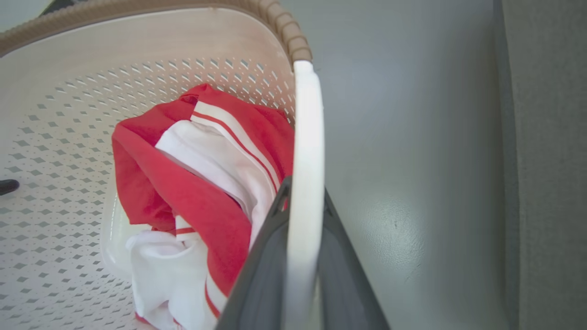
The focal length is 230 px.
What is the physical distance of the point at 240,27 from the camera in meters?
0.139

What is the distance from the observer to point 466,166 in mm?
204

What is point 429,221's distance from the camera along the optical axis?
20.0 cm

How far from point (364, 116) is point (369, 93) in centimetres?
2.7

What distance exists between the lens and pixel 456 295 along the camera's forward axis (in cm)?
18.5

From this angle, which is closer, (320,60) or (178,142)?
(178,142)

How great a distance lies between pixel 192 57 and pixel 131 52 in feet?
0.175

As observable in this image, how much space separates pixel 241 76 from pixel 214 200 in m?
0.099

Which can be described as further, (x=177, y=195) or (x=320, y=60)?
(x=320, y=60)

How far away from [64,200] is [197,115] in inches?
7.35

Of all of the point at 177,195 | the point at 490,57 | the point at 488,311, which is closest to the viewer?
the point at 177,195

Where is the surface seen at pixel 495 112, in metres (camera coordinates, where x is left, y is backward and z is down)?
(-0.195, -0.209, -0.050)

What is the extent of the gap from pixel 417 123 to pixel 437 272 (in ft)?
0.449

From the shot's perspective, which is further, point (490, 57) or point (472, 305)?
point (490, 57)

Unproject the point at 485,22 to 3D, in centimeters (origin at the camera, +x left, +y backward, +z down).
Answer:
(-20.9, -23.1, -15.5)

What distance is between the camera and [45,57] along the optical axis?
168 millimetres

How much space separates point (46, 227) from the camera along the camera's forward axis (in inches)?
7.95

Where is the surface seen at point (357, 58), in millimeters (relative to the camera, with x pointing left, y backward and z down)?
(-72, -248, -118)

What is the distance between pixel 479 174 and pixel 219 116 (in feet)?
0.762

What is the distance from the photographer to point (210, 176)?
15.0 centimetres

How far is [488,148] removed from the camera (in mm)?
204

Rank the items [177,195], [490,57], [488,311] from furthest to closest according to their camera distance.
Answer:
[490,57] > [488,311] > [177,195]

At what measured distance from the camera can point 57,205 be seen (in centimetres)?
21.3
